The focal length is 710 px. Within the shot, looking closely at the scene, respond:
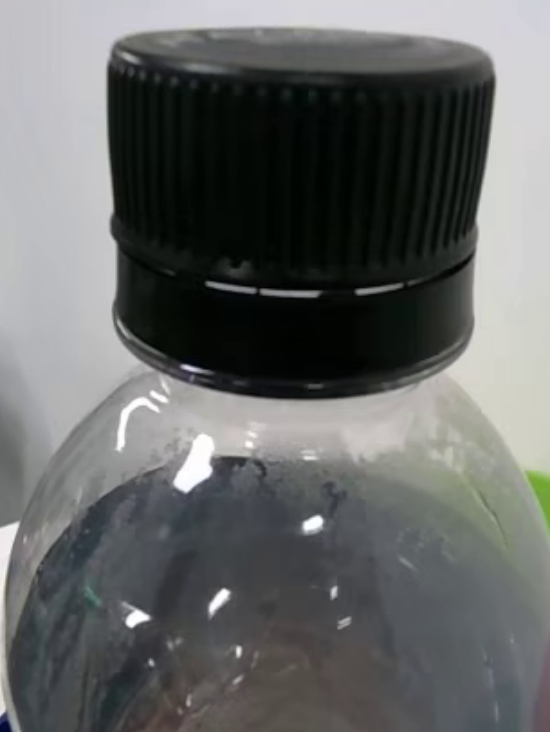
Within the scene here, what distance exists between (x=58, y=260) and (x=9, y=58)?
12.99 inches

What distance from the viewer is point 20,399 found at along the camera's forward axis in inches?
64.93

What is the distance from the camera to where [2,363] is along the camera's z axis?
5.629 ft

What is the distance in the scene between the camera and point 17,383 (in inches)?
64.76

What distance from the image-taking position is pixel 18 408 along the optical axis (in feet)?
5.52

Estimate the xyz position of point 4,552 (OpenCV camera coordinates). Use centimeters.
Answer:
(-33.2, 22.9, 84.7)

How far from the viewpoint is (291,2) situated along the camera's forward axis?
63.2 centimetres

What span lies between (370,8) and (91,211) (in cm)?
62.1

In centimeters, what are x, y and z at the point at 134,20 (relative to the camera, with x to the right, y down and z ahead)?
(-16.0, -39.1, 84.9)

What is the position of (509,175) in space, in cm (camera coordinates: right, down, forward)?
(15.7, -12.7, 49.3)

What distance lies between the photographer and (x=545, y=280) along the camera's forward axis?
484mm

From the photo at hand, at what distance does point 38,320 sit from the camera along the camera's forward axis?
54.95 inches

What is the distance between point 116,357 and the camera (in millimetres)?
1115

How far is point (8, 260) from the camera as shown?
1.48 metres
